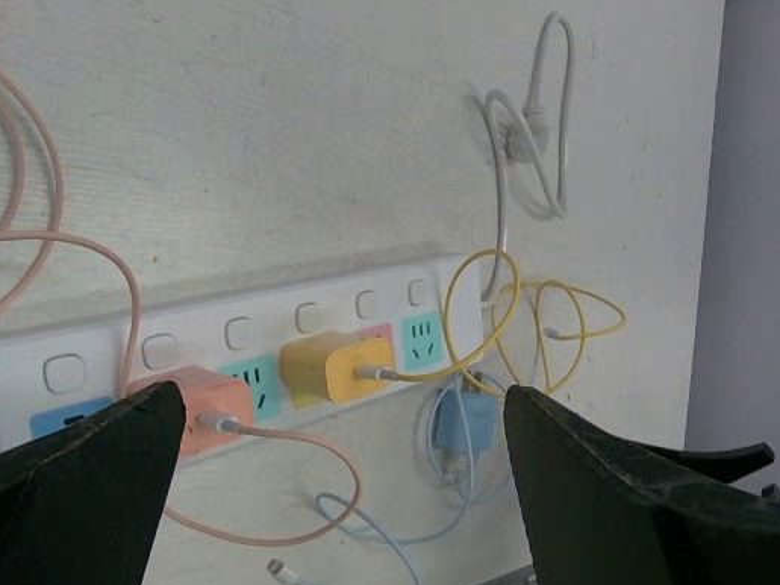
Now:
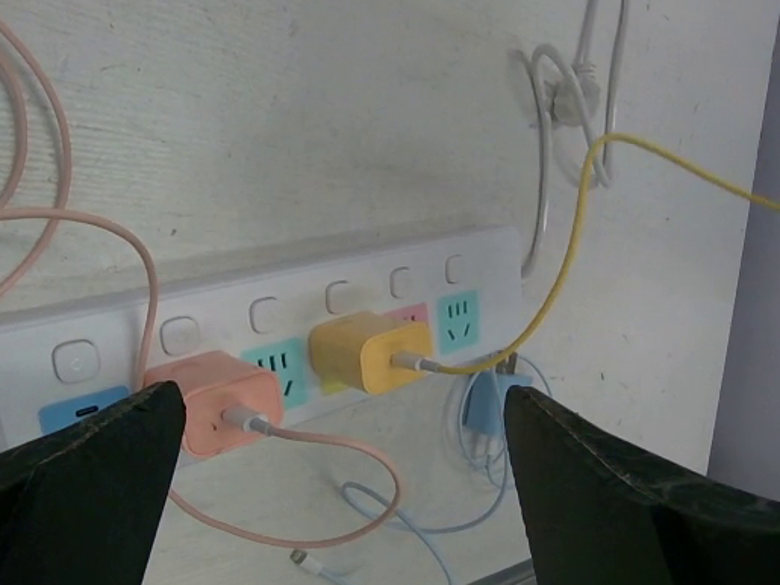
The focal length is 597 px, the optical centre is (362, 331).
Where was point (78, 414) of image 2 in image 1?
[66, 422]
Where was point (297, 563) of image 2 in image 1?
[274, 572]
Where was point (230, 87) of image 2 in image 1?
[207, 130]
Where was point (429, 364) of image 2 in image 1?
[388, 373]
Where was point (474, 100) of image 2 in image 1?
[433, 140]
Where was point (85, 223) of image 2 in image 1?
[74, 251]
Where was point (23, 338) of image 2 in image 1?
[17, 352]
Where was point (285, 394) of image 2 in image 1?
[259, 406]
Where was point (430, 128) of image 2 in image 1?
[392, 165]
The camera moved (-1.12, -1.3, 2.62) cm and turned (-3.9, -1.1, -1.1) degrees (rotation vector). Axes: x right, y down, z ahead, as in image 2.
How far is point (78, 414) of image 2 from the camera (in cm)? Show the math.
Same point in image 1: (66, 422)
Lens distortion: small
With the camera's turn undone = (66, 422) rotated by (3.9, 1.1, 1.1) degrees = (81, 375)
Shift in y = 375 - 414 = -39 px
Pixels from centre = 375 - 331 = 44 px
Depth = (focal length * move down - pixels from centre * move ahead) / shift = (597 * (-1.3) - 44 * 2.62) / (-39) = (-776.1 - 115.28) / (-39) = -891.38 / (-39) = 22.9 cm
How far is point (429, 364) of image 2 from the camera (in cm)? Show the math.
Same point in image 1: (388, 373)
Lens distortion: small
With the camera's turn undone = (388, 373) rotated by (3.9, 1.1, 1.1) degrees = (399, 333)
Shift in y = 333 - 364 = -31 px
Pixels from centre = 333 - 331 = 2 px
Depth = (focal length * move down - pixels from centre * move ahead) / shift = (597 * (-1.3) - 2 * 2.62) / (-31) = (-776.1 - 5.24) / (-31) = -781.34 / (-31) = 25.2 cm
